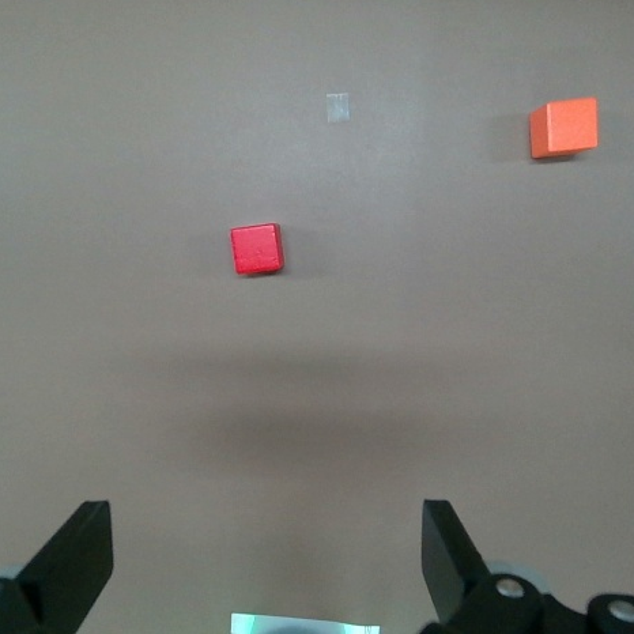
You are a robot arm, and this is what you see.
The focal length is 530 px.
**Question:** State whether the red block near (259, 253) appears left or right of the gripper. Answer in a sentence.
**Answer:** To grasp the red block near (259, 253), the jaws have to slide left.

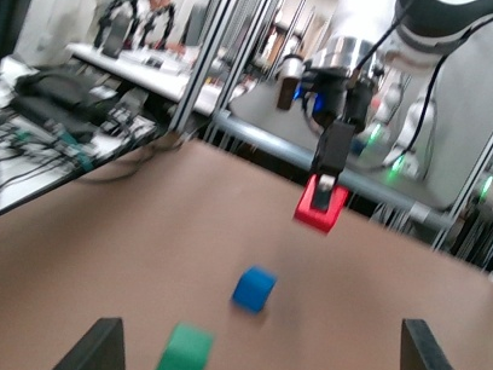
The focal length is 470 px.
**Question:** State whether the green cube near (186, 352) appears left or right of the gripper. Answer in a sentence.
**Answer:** To grasp the green cube near (186, 352), the jaws have to slide left.

